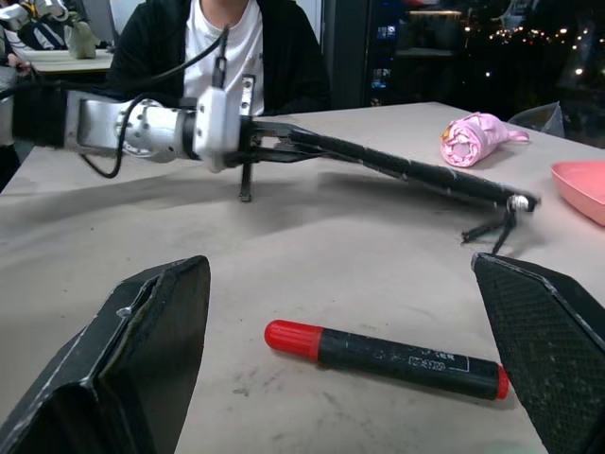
[INFO] viewer distance to pixel x=215, y=27: 84.0 cm.
[INFO] viewer distance to the marker @ x=388, y=353: 19.3 cm.
[INFO] camera range to pixel x=157, y=118: 33.5 cm.
[INFO] farthest of pixel x=577, y=406 and pixel x=25, y=287: Pixel x=25, y=287.
[INFO] nearer to lens (pixel x=536, y=420 / pixel x=391, y=293): Pixel x=536, y=420.
[INFO] direct distance the marker @ x=388, y=353–pixel x=391, y=293: 7.0 cm.
[INFO] pixel x=417, y=292 to pixel x=157, y=118 dist: 26.6 cm.
